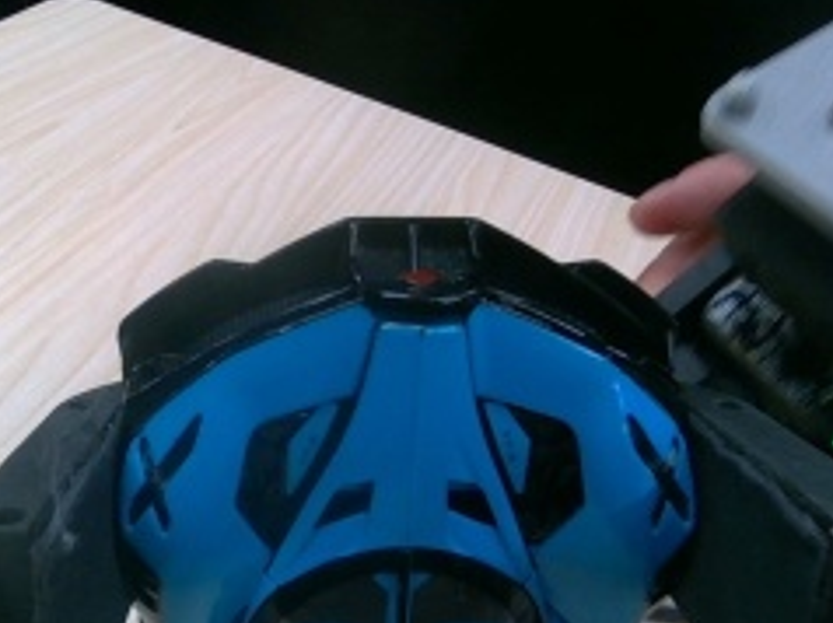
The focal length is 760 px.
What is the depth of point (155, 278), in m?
0.351
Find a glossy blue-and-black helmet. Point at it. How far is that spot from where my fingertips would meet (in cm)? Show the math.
Where the fingertips would meet: at (387, 432), depth ≈ 11.4 cm
Glossy blue-and-black helmet: at (407, 491), depth ≈ 7.4 cm
Ahead = object depth - fingertip depth = 7.4 - 11.4 = -4.0 cm
Right of the fingertips ≈ -0.1 cm
Down from the fingertips ≈ 0.3 cm
Distance = √(ahead² + right² + down²) = √((-4.0)² + (-0.1)² + 0.3²) = 4.0 cm
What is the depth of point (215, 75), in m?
0.484
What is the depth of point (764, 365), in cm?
15.1
